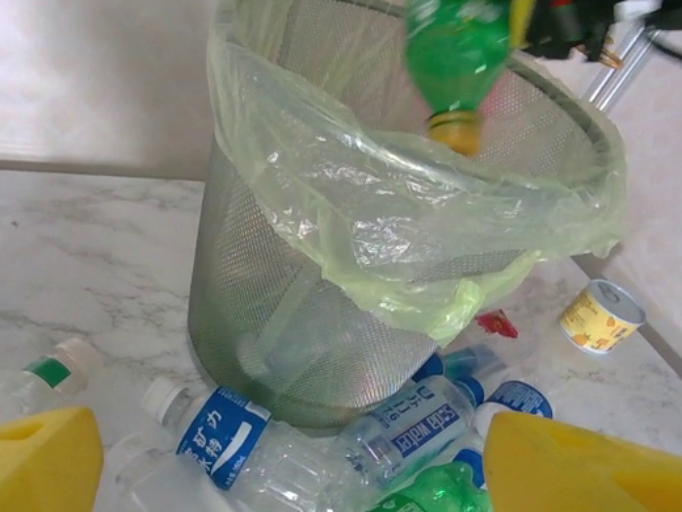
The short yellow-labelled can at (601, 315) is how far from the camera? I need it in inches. That's 23.9 inches.
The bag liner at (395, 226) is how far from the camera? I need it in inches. That's 9.1 inches.
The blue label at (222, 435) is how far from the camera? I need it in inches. That's 13.9 inches.
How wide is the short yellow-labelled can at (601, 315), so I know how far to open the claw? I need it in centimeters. About 9.2 centimeters, judging by the image.
